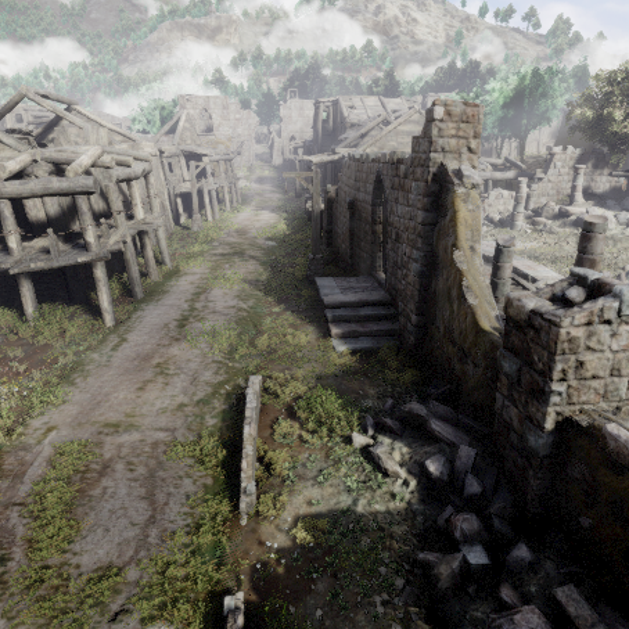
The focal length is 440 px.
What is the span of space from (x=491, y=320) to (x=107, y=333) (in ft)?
37.9

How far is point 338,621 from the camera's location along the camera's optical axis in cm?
667

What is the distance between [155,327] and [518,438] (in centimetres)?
1107

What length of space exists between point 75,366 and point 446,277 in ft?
33.8

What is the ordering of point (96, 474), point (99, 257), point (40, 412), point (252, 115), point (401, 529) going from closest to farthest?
point (401, 529) → point (96, 474) → point (40, 412) → point (99, 257) → point (252, 115)

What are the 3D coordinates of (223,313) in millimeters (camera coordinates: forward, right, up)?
(15523, -3162, 76)

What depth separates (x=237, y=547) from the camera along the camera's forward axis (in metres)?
7.66

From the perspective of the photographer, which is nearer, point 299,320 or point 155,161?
point 299,320

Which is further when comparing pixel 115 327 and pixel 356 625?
pixel 115 327

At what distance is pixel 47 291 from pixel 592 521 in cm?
1793

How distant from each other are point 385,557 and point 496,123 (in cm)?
3869

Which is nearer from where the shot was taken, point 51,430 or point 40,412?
point 51,430

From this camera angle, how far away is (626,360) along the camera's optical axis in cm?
671

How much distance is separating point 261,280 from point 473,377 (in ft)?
37.5

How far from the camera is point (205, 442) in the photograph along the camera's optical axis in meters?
9.53

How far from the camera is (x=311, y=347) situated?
13.6m

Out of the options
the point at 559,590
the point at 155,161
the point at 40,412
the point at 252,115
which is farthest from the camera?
the point at 252,115

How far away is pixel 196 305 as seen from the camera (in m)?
16.4

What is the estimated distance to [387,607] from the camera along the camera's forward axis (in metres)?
6.83

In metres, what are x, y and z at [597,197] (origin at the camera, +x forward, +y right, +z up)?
(26.38, 17.24, 7.19)

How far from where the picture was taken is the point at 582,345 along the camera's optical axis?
6.48 metres

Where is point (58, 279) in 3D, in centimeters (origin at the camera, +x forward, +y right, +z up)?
(1677, -966, 139)

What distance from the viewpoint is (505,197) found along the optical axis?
2629cm
